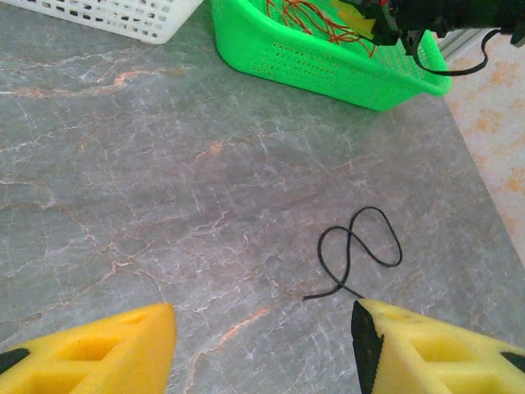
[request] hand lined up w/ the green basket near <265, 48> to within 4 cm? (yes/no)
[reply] No.
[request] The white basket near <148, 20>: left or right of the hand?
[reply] Left.
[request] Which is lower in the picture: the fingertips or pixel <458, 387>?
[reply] Pixel <458, 387>.
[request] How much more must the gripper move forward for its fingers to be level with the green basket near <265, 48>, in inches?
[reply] 12.5 in.
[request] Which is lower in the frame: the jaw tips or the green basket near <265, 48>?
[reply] The jaw tips.
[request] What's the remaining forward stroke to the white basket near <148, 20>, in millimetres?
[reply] 282 mm.
